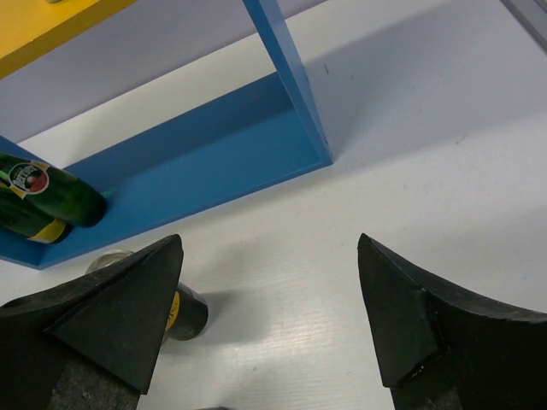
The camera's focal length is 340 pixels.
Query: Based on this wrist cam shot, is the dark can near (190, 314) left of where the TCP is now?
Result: yes
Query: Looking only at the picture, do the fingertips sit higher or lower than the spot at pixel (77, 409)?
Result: higher
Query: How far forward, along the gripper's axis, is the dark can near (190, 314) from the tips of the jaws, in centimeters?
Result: 5.5 cm
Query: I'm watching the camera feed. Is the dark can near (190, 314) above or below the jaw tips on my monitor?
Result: below
